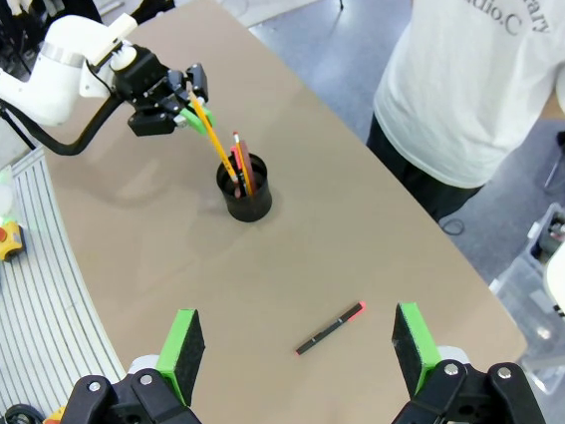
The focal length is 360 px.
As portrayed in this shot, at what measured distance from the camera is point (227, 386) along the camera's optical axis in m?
0.525

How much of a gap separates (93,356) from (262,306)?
0.425 meters

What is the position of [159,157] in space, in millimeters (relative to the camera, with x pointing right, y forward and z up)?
(-251, 708, 112)

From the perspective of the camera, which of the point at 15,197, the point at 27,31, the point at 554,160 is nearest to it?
the point at 15,197

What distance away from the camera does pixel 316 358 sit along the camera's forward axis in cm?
53.7

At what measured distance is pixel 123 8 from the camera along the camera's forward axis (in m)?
2.538

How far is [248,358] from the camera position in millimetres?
542

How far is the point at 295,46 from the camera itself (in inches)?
84.64

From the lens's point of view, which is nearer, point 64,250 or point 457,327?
point 457,327

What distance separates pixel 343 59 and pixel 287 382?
2.010 meters

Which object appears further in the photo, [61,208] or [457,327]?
[61,208]

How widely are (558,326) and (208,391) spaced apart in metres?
1.597

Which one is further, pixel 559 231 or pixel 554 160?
pixel 554 160

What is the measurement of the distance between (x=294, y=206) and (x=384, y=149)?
15.33 inches

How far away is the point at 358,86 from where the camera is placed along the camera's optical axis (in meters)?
1.987

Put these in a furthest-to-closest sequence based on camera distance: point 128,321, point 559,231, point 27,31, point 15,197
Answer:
point 27,31 → point 559,231 → point 15,197 → point 128,321

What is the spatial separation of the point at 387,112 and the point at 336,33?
1.694m

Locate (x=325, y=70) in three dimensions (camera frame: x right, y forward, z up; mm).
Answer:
(253, 2050, 847)

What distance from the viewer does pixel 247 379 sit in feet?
1.733

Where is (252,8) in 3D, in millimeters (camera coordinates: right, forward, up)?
(-224, 2343, 1472)

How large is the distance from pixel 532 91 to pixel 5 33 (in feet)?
10.577

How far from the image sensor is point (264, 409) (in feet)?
1.662

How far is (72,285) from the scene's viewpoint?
0.738m
